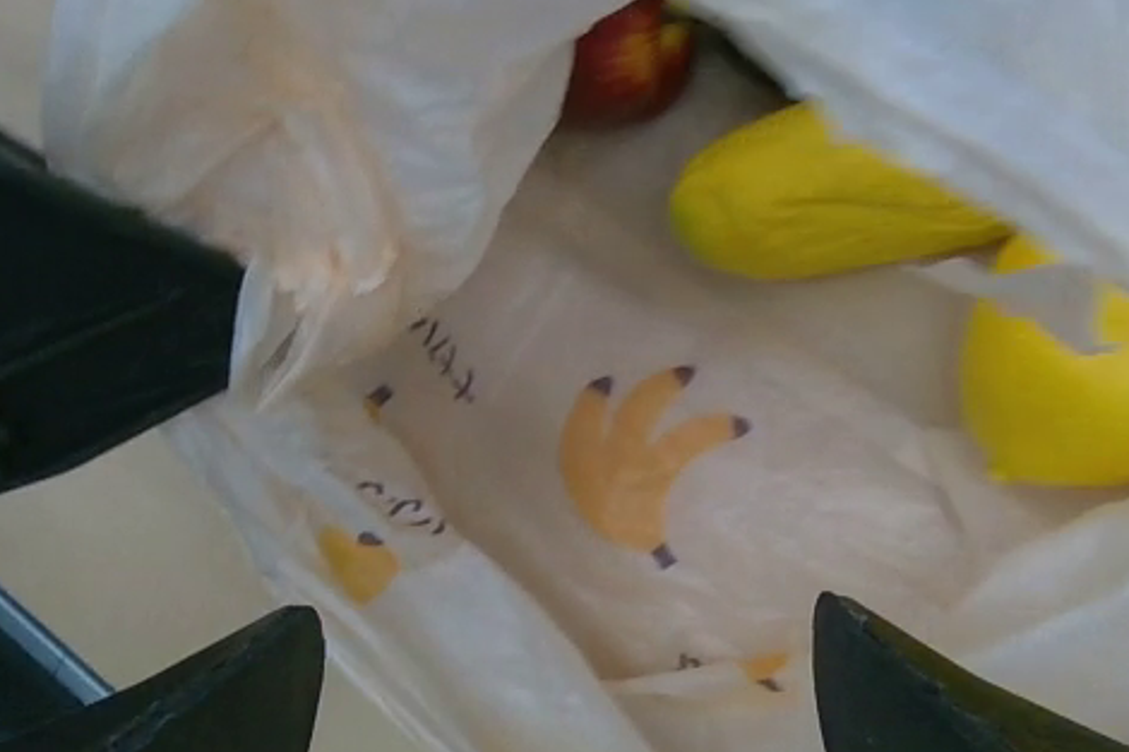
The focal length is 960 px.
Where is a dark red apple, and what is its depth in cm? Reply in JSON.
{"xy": [632, 61], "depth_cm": 26.7}
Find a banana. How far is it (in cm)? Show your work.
Pixel: (623, 472)
Edge pixels: (598, 528), (689, 367)
Size in pixels = sqrt((689 - 598)**2 + (528 - 367)**2) = 185 px
Real size ~ 5.7 cm
Distance = focal length * real size / size in pixels = 960 * 5.7 / 185 = 29.6 cm
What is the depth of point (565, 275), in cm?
30.7
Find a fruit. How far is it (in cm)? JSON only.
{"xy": [1060, 416], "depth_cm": 23.2}
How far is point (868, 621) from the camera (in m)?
0.13
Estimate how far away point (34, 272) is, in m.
0.18
